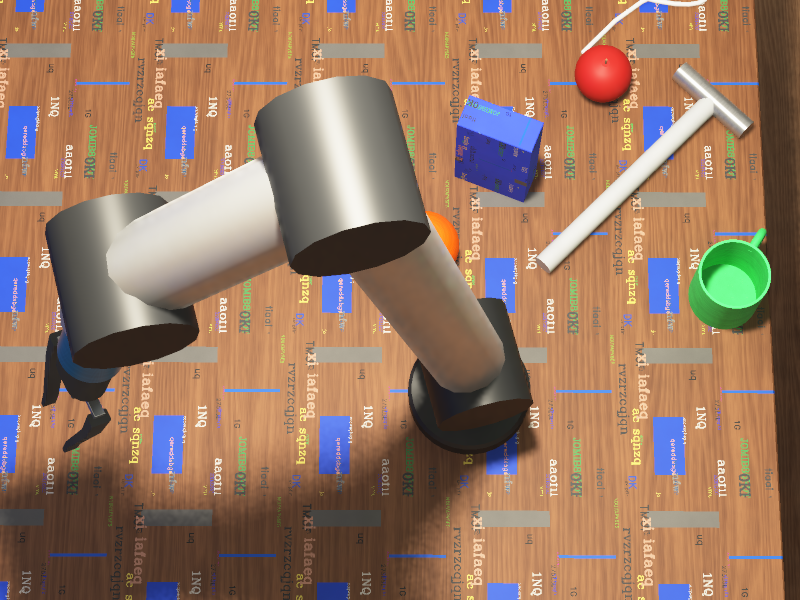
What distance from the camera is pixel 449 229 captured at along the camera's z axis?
221.5cm

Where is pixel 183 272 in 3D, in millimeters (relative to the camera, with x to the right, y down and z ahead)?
(-170, -22, 1500)

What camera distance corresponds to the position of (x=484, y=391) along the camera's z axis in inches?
79.59

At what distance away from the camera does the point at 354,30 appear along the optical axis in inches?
92.67

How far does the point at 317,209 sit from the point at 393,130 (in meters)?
0.088

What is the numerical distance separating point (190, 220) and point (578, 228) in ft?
2.810

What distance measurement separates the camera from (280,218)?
140.7cm

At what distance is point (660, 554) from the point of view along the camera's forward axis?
2169 mm

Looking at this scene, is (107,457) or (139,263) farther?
(107,457)

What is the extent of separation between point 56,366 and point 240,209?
0.401 metres

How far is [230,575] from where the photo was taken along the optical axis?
216.7 cm

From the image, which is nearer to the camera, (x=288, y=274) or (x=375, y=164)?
(x=375, y=164)

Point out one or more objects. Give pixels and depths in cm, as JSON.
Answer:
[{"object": "hammer", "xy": [650, 161], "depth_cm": 227.5}, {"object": "box", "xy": [497, 148], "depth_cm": 215.5}]

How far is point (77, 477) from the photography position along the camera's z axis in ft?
7.220

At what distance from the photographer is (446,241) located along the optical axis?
220.6 centimetres

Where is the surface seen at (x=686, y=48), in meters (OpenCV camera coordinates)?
(0.351, -0.308, 2.343)

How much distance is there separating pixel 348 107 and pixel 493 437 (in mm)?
852
